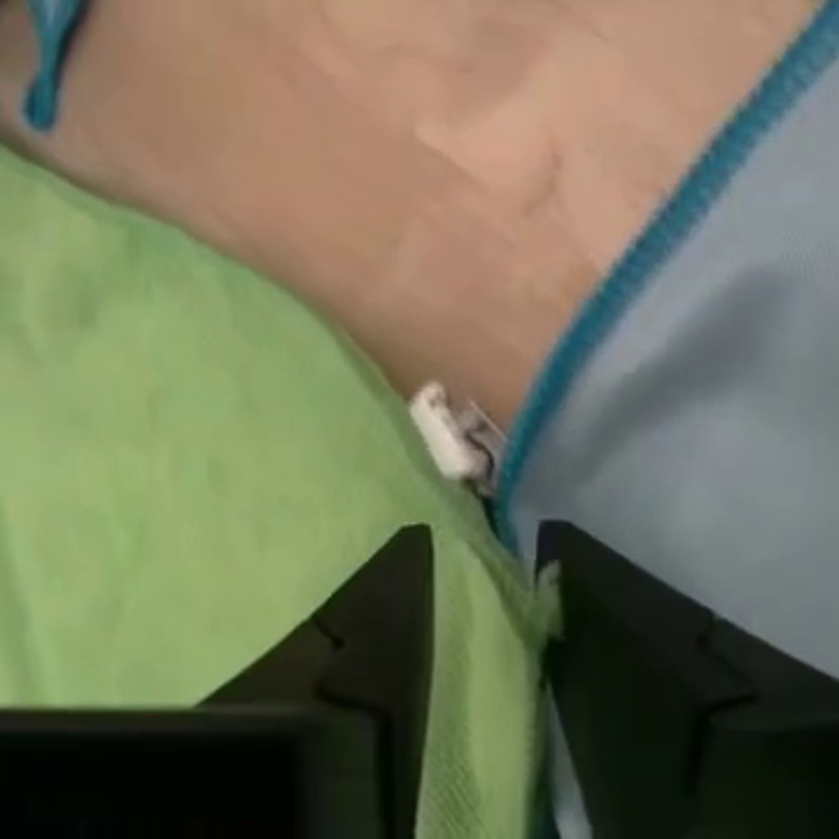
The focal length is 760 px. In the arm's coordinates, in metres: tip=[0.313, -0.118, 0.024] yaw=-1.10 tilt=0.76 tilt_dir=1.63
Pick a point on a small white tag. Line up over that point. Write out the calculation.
Small white tag: pixel (453, 432)
Where the gripper would land: (563, 526)
Offset right in the image ≈ -0.024 m
Offset up in the image ≈ 0.015 m
Image right, in the arm's axes = (cos(yaw), sin(yaw)) = (cos(-1.10), sin(-1.10)) = (0.454, -0.891)
Image up, in the arm's axes = (-sin(yaw), cos(yaw)) = (0.891, 0.454)
Move = offset right × image right + offset up × image up = -0.024 × (0.454, -0.891) + 0.015 × (0.891, 0.454) = (0.002, 0.028) m
New position = tip + move = (0.313, -0.118) + (0.002, 0.028) = (0.315, -0.090) m
Distance to move = √(0.002² + 0.028²) = 0.028 m
Already lined up (within 0.02 m)? 0.028 ≥ 0.02, so no
